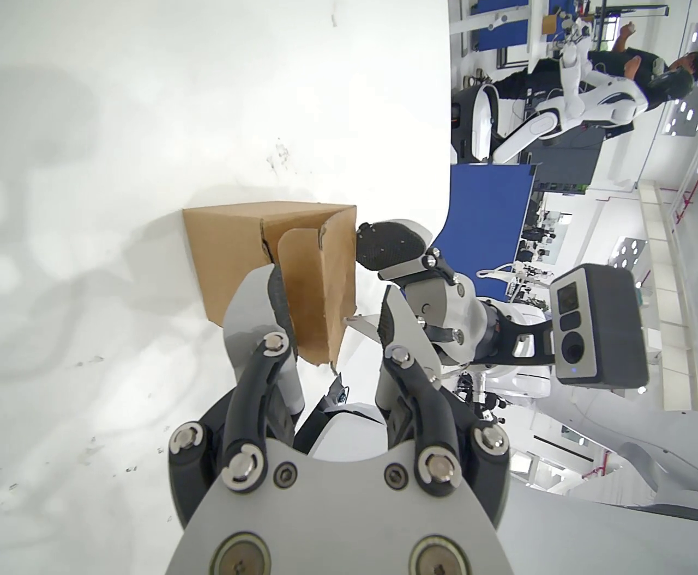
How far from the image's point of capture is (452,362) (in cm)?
20.0

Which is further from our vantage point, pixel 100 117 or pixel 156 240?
pixel 156 240

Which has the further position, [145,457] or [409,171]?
[409,171]

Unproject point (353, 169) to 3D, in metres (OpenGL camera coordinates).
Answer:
(0.015, 0.139, -0.287)

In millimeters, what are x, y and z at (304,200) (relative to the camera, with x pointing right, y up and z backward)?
(-33, 88, -242)

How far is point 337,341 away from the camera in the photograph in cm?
16.5

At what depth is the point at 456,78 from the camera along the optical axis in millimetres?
2016

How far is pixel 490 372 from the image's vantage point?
24.4cm

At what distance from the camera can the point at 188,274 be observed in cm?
17.7

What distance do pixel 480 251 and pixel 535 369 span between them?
77.7 cm

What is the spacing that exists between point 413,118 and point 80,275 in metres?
0.41

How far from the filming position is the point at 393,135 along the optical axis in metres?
0.33

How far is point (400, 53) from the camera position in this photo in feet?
0.98

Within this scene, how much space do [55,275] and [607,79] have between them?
101.52 inches

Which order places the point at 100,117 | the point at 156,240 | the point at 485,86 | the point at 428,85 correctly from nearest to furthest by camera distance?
the point at 100,117 < the point at 156,240 < the point at 428,85 < the point at 485,86

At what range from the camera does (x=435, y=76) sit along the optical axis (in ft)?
1.24

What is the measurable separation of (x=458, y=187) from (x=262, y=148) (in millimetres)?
884

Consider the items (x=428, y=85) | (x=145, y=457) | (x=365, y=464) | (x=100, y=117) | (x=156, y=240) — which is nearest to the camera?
(x=365, y=464)

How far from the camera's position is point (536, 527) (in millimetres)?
284

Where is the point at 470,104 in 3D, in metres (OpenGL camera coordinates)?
(0.947, 1.377, -1.811)

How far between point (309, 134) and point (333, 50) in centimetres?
7.9

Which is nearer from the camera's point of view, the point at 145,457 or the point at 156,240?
the point at 156,240

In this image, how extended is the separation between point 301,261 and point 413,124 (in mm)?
344
